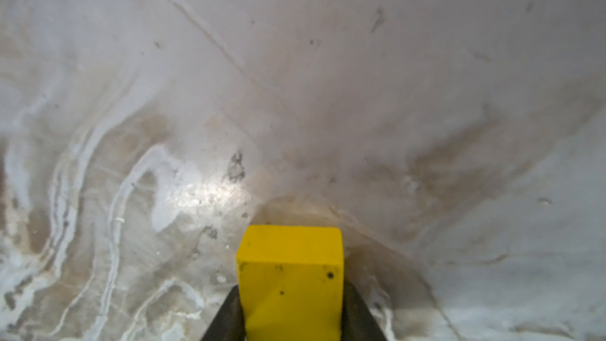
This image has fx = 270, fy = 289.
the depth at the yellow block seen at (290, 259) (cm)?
~7.5 cm
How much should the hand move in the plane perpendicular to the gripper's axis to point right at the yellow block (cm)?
left 0.2 cm, up 2.8 cm
